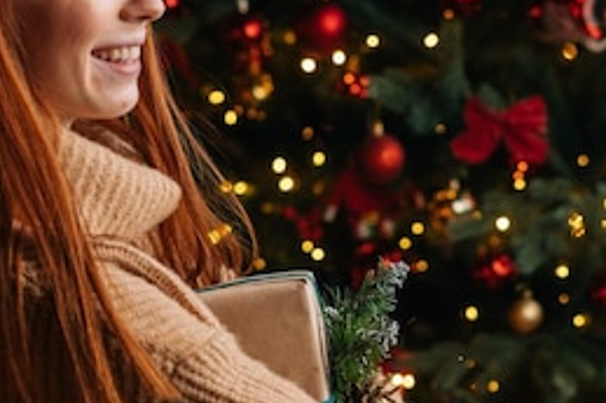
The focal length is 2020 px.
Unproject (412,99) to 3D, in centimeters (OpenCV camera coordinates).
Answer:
(14, -13, 264)

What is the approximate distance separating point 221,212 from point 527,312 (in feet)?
1.40

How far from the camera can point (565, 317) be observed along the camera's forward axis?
109 inches

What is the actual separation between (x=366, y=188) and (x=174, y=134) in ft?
3.03

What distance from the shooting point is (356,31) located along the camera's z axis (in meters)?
2.74

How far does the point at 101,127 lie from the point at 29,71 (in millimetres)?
200

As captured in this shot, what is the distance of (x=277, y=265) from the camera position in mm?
2724

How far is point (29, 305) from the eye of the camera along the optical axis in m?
1.49

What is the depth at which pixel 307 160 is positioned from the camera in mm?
2817

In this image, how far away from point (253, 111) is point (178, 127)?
0.74 m

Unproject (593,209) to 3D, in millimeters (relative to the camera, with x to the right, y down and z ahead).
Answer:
(376, 11, 2612)

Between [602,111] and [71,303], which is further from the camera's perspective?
[602,111]

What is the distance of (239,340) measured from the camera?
63.2 inches

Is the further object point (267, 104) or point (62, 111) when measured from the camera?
point (267, 104)

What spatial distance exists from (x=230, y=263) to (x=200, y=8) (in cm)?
74

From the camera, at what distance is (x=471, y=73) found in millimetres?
2811

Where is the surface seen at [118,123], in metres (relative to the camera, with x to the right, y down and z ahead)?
(-0.16, -0.07, 1.80)

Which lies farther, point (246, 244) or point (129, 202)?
point (246, 244)

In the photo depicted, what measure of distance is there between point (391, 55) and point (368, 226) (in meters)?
0.24

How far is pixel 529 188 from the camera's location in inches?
105

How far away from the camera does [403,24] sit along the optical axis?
271cm
